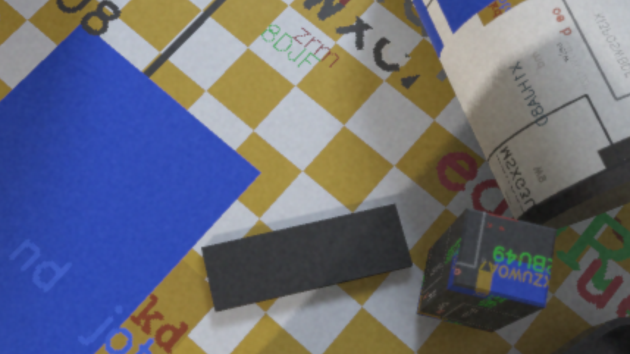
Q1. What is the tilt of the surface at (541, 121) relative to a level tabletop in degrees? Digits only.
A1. 49

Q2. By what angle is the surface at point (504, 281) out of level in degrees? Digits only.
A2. 0

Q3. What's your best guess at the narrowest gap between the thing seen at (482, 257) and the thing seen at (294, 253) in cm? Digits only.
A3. 0.4

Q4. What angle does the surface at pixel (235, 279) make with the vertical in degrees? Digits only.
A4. 90

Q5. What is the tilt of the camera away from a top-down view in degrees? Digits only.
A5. 17

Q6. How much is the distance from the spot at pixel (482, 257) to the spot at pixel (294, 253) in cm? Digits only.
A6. 7.0

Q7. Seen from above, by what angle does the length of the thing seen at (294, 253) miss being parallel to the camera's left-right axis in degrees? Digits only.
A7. 14

